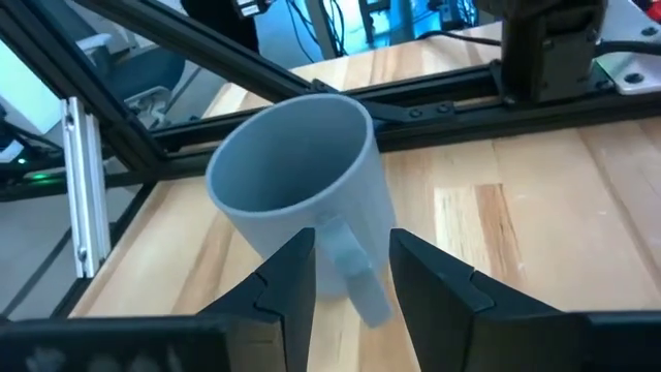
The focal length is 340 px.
the depth at the spot at pixel (x=64, y=54)? Use a full sentence.
Relative to the camera, the spot at pixel (x=64, y=54) sits at a depth of 10.0 inches.
Depth-wise, the spot at pixel (x=527, y=194) or the spot at pixel (x=164, y=226): which comes first? Use a full sentence.
Of the spot at pixel (x=527, y=194) and the spot at pixel (x=164, y=226), the camera is closer to the spot at pixel (x=527, y=194).
Please report the distance between the lens and the spot at pixel (x=641, y=244). Use a full sentence.
The camera sees the spot at pixel (x=641, y=244) at a depth of 6.6 inches.
Along the viewing direction, how far away is the spot at pixel (x=593, y=284)? Use a full sentence.
The distance from the camera to the spot at pixel (x=593, y=284) is 6.4 inches.
Estimate, in the real 3D scene, the distance from the spot at pixel (x=354, y=331) to the spot at pixel (x=527, y=194). Use a full sentence.
The Euclidean distance from the spot at pixel (x=354, y=331) to the spot at pixel (x=527, y=194) measures 5.3 inches.
